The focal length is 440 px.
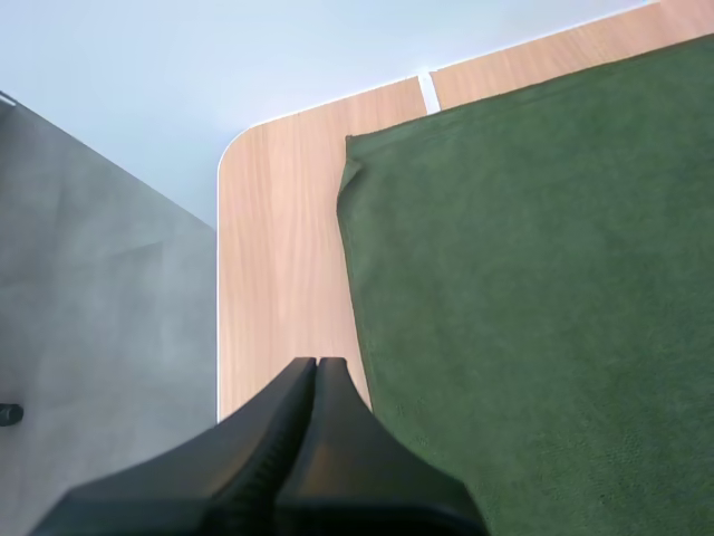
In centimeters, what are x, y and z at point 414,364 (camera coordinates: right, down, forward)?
(3.6, 7.2, 31.5)

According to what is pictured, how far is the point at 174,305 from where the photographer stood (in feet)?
4.305

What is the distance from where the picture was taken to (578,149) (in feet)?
1.092

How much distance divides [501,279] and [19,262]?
1830 millimetres

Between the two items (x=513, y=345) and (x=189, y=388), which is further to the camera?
(x=189, y=388)

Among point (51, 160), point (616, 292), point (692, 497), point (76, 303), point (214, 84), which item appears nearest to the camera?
point (692, 497)

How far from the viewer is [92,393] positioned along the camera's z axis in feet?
4.193

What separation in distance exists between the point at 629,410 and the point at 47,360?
162.0 centimetres

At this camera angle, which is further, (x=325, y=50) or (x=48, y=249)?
(x=48, y=249)

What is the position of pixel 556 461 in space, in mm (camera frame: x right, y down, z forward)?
(120, 123, 270)

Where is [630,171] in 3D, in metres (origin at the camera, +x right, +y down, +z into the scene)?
(0.196, -0.069, 0.316)

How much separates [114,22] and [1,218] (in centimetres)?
182.3

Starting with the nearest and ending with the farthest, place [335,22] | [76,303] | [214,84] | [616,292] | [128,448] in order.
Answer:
[616,292]
[335,22]
[214,84]
[128,448]
[76,303]

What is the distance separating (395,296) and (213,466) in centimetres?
28.0

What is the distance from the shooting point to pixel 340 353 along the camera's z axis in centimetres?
33.7

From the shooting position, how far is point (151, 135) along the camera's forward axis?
435mm

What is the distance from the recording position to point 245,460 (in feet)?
0.205

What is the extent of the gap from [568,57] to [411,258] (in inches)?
8.72

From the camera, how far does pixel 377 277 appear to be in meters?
0.345

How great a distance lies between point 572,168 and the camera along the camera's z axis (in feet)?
1.080

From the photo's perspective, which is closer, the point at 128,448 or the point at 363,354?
the point at 363,354

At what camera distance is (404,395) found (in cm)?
31.0

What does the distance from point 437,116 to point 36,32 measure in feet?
1.035
